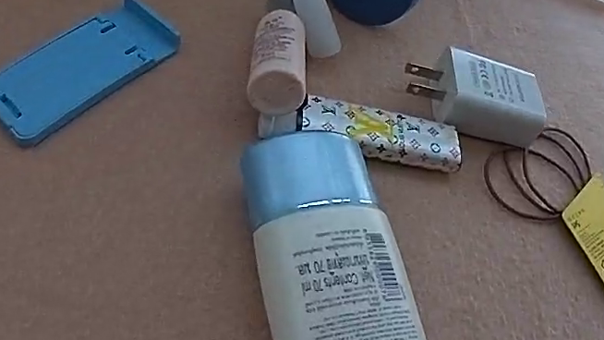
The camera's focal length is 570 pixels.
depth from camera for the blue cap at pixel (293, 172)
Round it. The depth is 17 cm.
